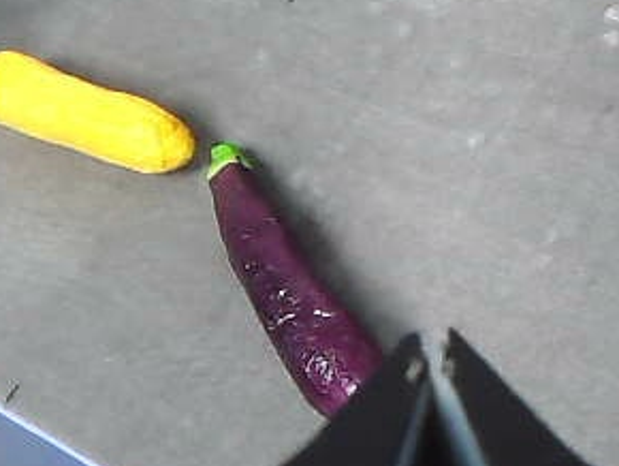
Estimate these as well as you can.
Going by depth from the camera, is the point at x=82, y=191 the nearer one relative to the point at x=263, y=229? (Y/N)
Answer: N.
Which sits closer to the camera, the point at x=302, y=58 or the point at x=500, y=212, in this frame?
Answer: The point at x=500, y=212.
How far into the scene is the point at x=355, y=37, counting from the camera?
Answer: Approx. 51.4 centimeters.
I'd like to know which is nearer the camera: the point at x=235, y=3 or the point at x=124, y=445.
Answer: The point at x=124, y=445.
